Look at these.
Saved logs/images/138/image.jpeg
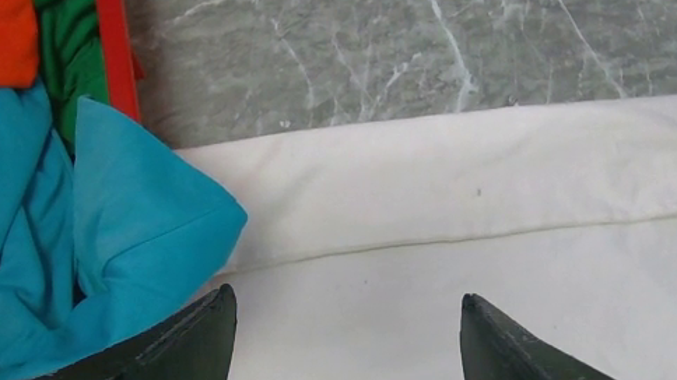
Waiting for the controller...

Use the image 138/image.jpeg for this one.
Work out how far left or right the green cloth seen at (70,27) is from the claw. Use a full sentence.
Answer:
Seen from the wrist camera, the green cloth seen at (70,27) is offset from the fingertips by 20.1 cm left.
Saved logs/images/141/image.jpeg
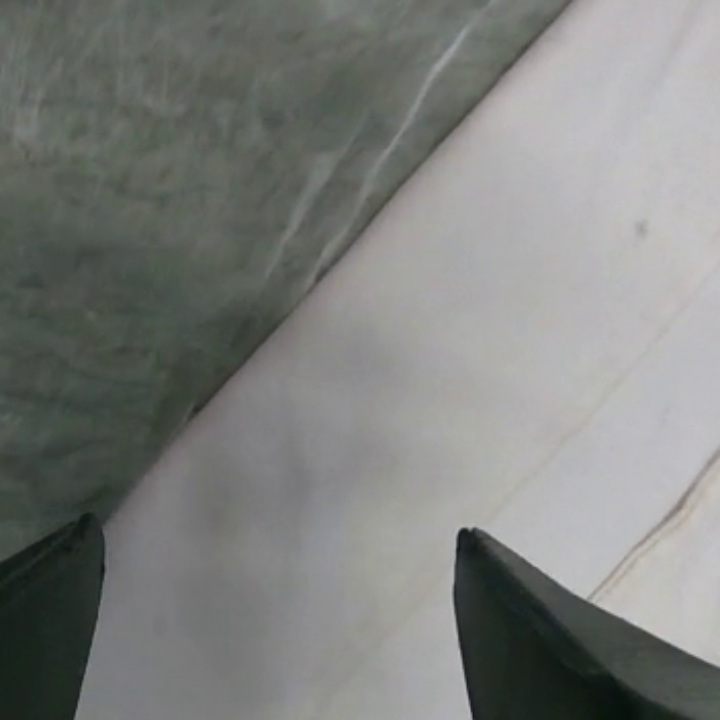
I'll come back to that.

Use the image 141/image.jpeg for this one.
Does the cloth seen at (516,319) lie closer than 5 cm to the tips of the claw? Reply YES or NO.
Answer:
NO
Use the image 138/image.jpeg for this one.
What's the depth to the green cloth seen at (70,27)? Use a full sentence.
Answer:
The camera is separated from the green cloth seen at (70,27) by 37.0 cm.
